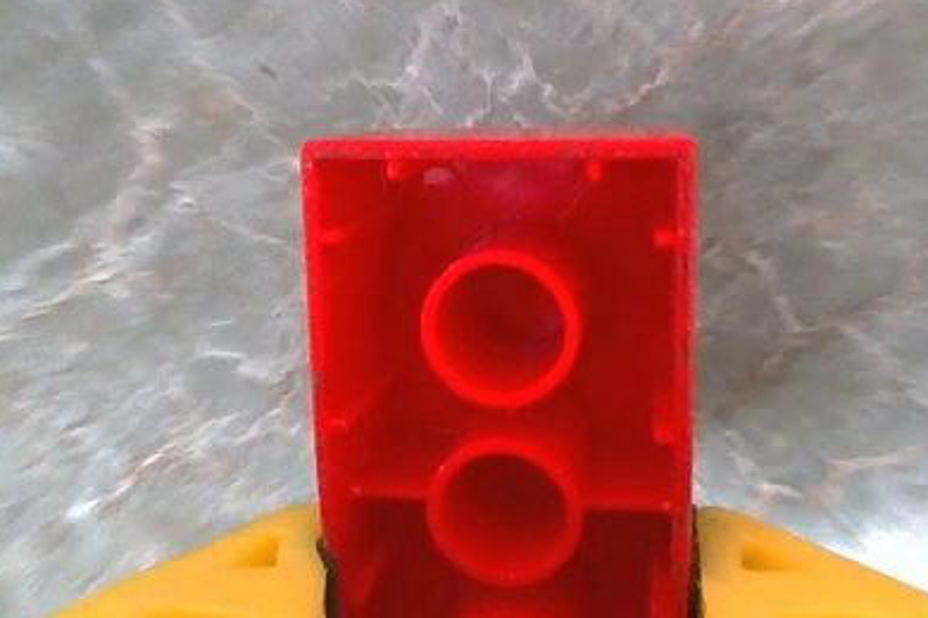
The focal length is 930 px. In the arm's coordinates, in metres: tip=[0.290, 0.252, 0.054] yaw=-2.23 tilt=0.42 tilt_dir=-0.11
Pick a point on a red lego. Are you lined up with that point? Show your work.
Red lego: pixel (519, 600)
Going straight down, the gripper lands at: (529, 560)
Offset right in the picture ≈ 0.002 m
Offset up in the picture ≈ 0.003 m
Picture right, in the arm's axes = (cos(yaw), sin(yaw)) = (cos(-2.23), sin(-2.23)) = (-0.612, -0.790)
Picture up, in the arm's axes = (-sin(yaw), cos(yaw)) = (0.790, -0.612)
Move = offset right · picture right + offset up · picture up = 0.002 · (-0.612, -0.790) + 0.003 · (0.790, -0.612) = (0.001, -0.003) m
Goal = tip + move = (0.290, 0.252) + (0.001, -0.003) = (0.291, 0.249) m
Distance to move = √(0.001² + (-0.003)²) = 0.003 m
Lined up (within 0.02 m)? 0.003 < 0.02, so yes
